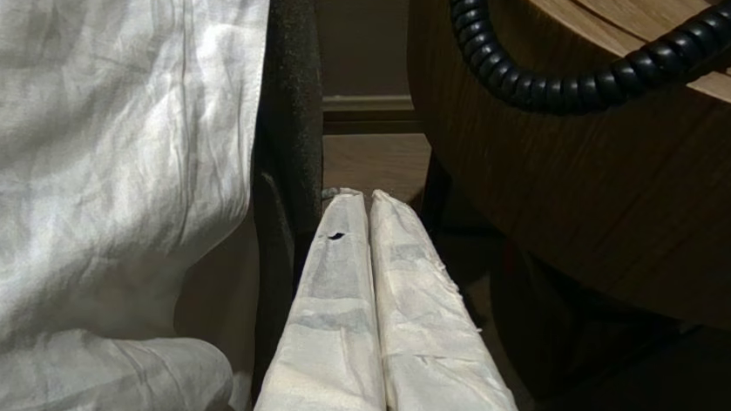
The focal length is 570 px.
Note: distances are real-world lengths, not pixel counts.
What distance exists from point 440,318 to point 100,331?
14.4cm

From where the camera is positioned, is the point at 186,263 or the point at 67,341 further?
the point at 186,263

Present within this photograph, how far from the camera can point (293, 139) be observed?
566 millimetres

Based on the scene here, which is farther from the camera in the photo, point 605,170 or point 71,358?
point 605,170

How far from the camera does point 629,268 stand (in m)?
0.298

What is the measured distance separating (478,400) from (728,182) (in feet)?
0.639

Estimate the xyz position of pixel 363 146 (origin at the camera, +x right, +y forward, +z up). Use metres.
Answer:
(-0.003, 0.911, 0.091)

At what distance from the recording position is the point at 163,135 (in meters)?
0.217

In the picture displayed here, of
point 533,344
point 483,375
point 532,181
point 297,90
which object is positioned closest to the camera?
point 483,375

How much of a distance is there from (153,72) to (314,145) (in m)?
0.412

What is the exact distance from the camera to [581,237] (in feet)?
0.983

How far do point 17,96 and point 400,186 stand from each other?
2.423 feet

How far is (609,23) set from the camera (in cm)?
22.8

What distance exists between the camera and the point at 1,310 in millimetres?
147

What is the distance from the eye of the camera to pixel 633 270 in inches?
11.71

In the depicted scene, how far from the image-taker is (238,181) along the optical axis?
0.808 feet

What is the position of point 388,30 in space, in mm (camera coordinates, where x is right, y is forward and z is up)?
(29, 785, 233)

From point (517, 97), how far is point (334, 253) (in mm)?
137

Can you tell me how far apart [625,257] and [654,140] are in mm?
81

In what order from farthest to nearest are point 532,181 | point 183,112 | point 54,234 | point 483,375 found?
point 532,181
point 183,112
point 54,234
point 483,375

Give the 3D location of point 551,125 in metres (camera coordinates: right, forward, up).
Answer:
(0.080, 0.259, 0.034)

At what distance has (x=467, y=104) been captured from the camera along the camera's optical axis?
0.987ft

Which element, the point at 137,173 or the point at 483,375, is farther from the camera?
the point at 137,173
